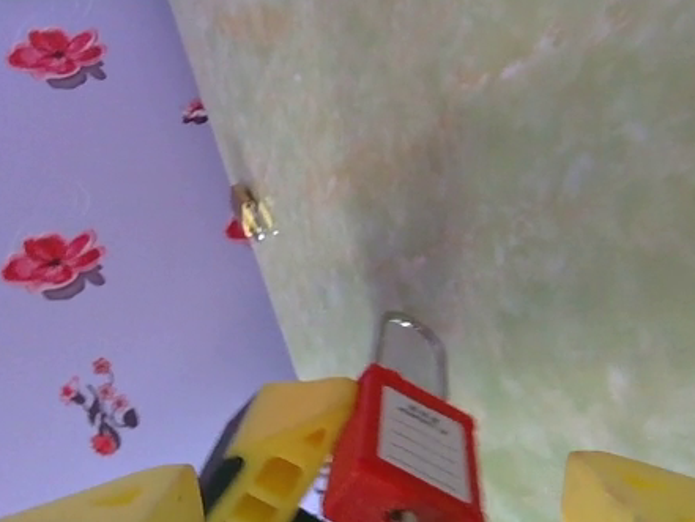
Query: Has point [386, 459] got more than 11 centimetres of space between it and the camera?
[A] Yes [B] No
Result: A
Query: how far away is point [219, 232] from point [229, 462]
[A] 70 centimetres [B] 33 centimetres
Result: A
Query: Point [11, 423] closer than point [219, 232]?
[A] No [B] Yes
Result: B
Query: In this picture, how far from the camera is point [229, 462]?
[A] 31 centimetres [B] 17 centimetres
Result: B
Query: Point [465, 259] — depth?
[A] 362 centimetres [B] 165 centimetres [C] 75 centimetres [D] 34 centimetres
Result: D
